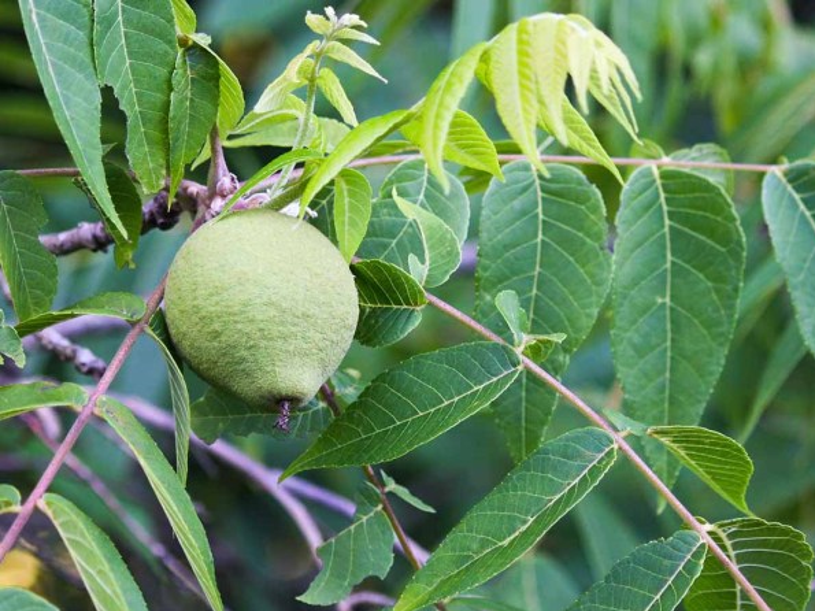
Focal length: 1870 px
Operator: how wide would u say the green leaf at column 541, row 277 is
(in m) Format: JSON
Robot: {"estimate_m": 0.037}
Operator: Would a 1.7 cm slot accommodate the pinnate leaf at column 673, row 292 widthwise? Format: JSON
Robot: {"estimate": false}
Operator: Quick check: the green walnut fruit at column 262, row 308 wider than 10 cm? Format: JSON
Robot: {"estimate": false}
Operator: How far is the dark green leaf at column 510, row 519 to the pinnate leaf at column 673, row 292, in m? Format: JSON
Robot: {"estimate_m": 0.117}
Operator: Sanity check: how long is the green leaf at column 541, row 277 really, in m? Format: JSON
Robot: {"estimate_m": 0.085}
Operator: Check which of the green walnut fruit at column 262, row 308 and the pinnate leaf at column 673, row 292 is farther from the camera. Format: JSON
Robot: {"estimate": "pinnate leaf"}
